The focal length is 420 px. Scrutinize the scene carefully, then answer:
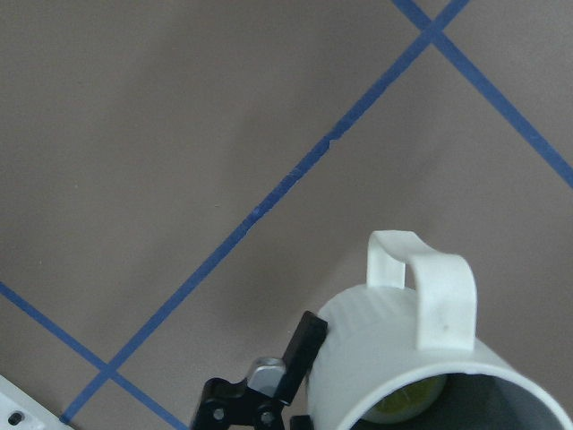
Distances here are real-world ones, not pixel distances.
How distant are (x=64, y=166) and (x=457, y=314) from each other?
31.7cm

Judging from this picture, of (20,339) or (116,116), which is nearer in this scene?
(116,116)

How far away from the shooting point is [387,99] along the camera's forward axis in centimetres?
30.7

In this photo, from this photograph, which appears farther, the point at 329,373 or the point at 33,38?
the point at 33,38

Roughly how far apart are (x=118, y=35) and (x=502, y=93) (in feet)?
0.93

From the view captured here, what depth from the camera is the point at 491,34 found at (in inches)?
11.44

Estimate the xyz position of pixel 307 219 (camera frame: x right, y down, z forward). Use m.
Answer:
(0.017, 0.001, 0.334)

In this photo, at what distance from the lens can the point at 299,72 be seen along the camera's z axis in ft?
1.00

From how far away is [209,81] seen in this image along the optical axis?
312 millimetres

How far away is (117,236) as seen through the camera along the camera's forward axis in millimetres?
349

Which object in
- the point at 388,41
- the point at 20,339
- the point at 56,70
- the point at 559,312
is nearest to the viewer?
the point at 388,41

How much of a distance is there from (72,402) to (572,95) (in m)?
0.50

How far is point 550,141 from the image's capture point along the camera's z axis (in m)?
0.31

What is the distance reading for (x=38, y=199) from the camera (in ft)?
1.13

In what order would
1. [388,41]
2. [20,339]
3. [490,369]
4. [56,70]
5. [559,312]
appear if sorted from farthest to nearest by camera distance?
[20,339], [559,312], [56,70], [388,41], [490,369]

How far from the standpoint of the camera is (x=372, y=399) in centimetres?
12.7

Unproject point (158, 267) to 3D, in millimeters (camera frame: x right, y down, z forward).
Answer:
(-110, 42, 354)

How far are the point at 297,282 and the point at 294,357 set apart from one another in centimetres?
17.8

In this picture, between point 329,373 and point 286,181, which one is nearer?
point 329,373

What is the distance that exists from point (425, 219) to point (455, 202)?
0.084ft

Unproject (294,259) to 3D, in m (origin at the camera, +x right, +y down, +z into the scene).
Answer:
(0.006, 0.035, 0.344)

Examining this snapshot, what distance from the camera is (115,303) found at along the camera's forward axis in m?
0.37

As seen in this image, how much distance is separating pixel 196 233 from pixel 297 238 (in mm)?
84
